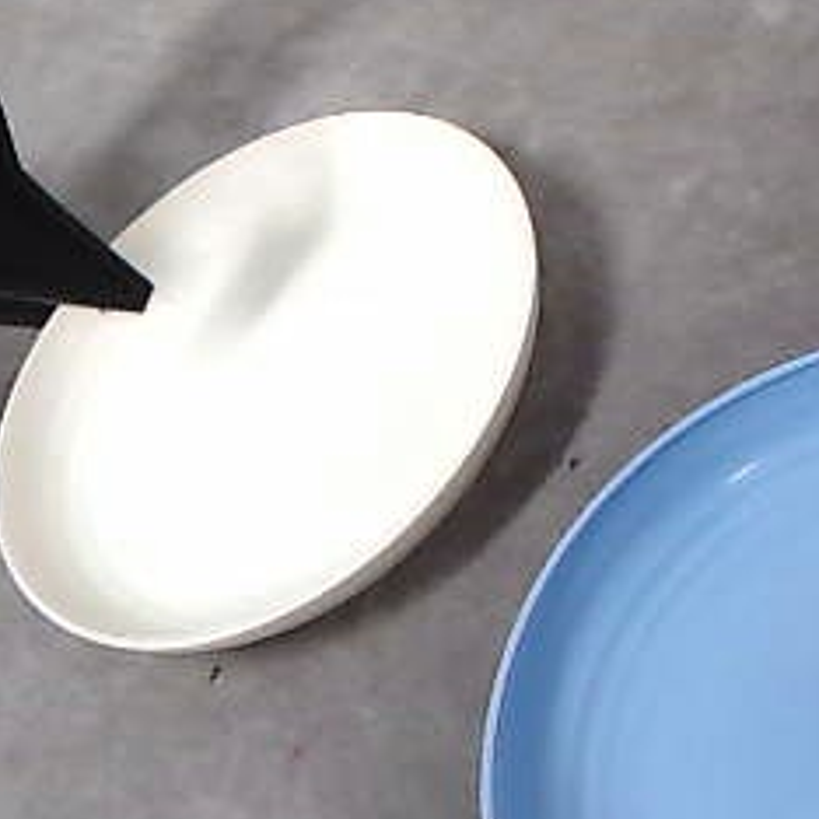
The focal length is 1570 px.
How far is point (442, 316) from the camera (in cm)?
48.6
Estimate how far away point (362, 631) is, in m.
0.44
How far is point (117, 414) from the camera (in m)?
0.55
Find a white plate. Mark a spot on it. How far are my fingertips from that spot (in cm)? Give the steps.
Where the fingertips would meet: pixel (306, 773), depth ≈ 12.3 cm
White plate: pixel (215, 460), depth ≈ 51.1 cm
Forward = object depth - fingertip depth = 51.1 - 12.3 = 38.8 cm
Right of the fingertips ≈ -2.7 cm
Down from the fingertips ≈ -0.8 cm
Total distance = sqrt(forward^2 + right^2 + down^2) = sqrt(38.8^2 + (-2.7)^2 + (-0.8)^2) = 38.9 cm
